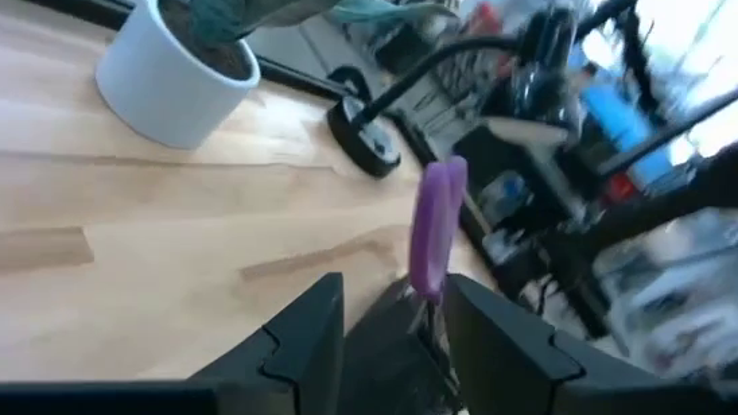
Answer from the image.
point (136,271) z-depth:
24.0 centimeters
point (8,80) distance to camera:
25.0 centimeters
how much farther point (265,262) is than point (162,305):
8.9 centimeters
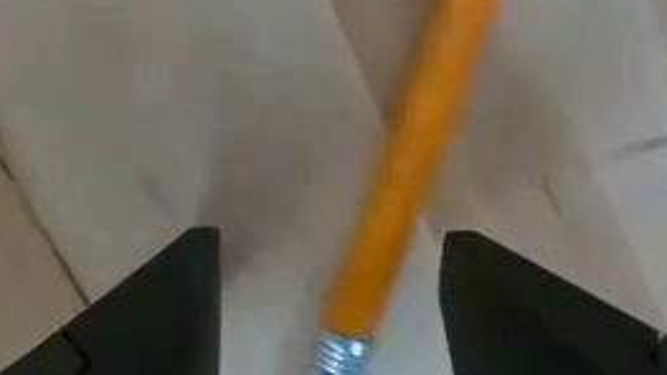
point (315,82) z-depth:
10.7 centimeters
point (440,226) distance to camera:
11.8 centimeters
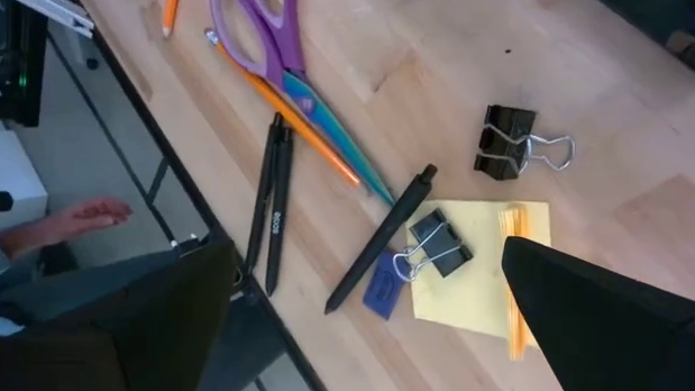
point (287,278) z-depth:
28.7 centimeters
point (220,97) distance to camera:
29.7 centimeters
